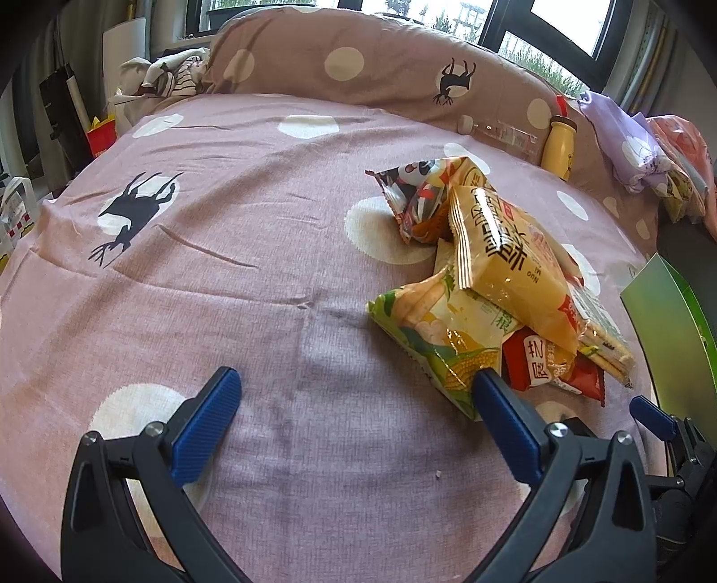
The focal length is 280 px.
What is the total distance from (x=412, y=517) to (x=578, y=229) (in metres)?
0.369

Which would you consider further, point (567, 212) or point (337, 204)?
point (567, 212)

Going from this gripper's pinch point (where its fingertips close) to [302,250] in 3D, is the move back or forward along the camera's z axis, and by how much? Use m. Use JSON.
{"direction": "forward", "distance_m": 0.023}

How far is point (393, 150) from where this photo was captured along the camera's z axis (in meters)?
0.258

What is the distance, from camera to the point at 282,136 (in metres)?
0.234

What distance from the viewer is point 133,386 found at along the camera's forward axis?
0.086 metres

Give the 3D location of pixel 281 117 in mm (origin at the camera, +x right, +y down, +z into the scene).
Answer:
(-91, -204, 264)

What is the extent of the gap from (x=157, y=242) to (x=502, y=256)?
179 mm

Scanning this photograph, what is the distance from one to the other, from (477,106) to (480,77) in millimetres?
63

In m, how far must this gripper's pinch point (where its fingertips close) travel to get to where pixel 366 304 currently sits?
0.031

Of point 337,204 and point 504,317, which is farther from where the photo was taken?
point 337,204

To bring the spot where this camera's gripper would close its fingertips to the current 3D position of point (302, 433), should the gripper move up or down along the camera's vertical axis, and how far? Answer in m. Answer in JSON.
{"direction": "down", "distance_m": 0.020}

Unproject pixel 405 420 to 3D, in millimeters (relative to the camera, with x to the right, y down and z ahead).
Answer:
(20, 54, 106)

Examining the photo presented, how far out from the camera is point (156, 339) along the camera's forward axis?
0.102 meters

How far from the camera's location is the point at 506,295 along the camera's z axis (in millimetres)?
102

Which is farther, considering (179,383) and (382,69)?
(382,69)

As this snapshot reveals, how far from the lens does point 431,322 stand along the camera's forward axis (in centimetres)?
11.2

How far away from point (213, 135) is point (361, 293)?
0.769 ft

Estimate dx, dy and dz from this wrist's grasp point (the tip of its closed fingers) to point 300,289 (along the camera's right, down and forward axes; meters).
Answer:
(-0.030, -0.036, 0.007)

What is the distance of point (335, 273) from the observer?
0.149m

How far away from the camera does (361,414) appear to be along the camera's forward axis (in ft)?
0.346

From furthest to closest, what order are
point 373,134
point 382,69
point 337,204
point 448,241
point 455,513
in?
1. point 382,69
2. point 373,134
3. point 337,204
4. point 448,241
5. point 455,513

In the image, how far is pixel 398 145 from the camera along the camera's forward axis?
26.9 cm

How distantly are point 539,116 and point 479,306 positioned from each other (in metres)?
0.553

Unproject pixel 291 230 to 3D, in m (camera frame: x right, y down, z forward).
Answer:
(-0.041, -0.038, 0.162)

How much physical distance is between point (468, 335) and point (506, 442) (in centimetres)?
4.9

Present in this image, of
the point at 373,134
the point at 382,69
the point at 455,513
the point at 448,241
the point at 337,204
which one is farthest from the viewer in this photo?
the point at 382,69
